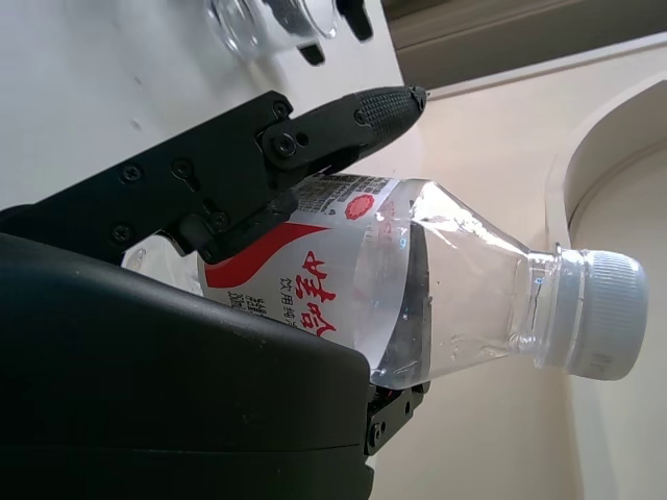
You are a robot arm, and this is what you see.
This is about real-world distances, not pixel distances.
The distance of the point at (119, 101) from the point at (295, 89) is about 24.1 cm.
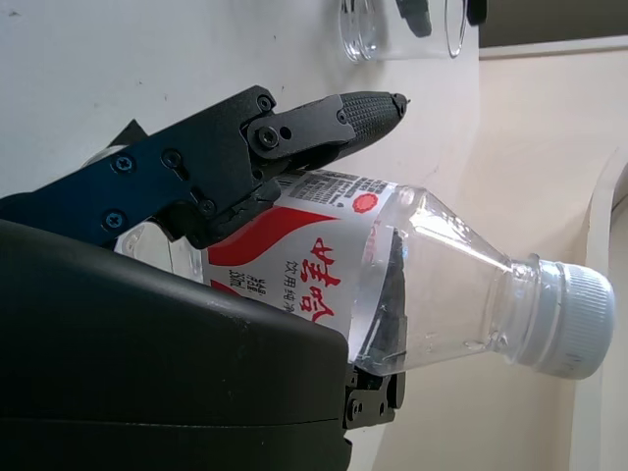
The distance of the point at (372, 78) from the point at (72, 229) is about 34.7 cm.
